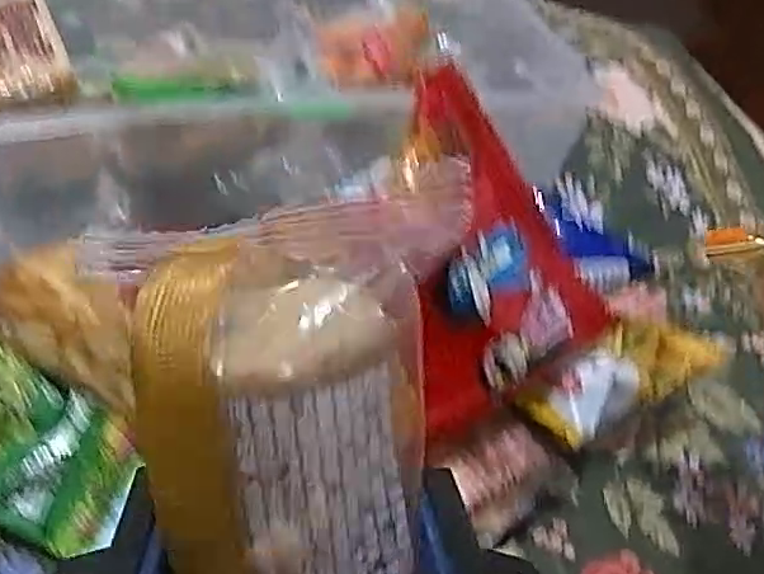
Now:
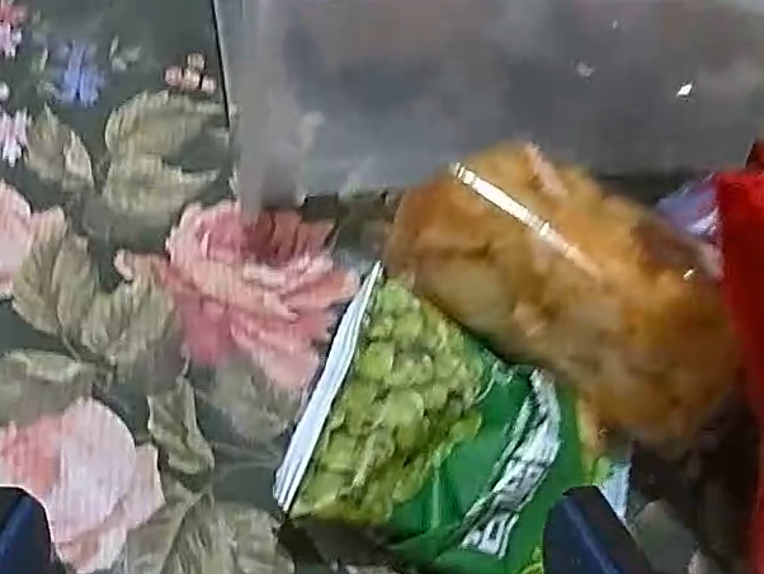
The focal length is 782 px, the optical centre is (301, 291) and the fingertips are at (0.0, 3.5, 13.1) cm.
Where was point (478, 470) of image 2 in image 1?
[17, 458]
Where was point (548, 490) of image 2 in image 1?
[74, 476]
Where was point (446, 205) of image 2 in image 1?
[15, 282]
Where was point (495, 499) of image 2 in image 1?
[28, 478]
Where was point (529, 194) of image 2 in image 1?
[70, 272]
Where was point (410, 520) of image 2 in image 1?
out of view
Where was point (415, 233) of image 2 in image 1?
[1, 302]
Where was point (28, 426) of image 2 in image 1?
out of view
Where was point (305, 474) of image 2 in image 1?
out of view
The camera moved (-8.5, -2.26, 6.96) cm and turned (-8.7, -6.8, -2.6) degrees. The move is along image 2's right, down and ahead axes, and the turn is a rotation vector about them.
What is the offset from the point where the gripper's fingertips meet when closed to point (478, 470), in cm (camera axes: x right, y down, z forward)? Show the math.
Match in image 1: (17, 458)
Lens distortion: too large to triangulate
Depth: about 13.9 cm
Right of the camera: about 3.3 cm
Down from the camera: about 3.3 cm
From the fingertips = (right, down, depth) - fingertips = (3.3, 3.3, 13.9) - (0.0, 3.5, 13.1) = (3.3, -0.2, 0.8) cm
If I closed now, would that point be between the fingertips? maybe
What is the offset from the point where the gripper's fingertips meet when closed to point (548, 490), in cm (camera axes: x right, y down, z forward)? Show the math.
Match in image 1: (74, 476)
Lens distortion: too large to triangulate
Depth: about 13.9 cm
Right of the camera: about 4.7 cm
Down from the camera: about 3.8 cm
From the fingertips = (right, down, depth) - fingertips = (4.7, 3.8, 13.9) - (0.0, 3.5, 13.1) = (4.7, 0.3, 0.8) cm
If I closed now, would that point be between the fingertips? maybe
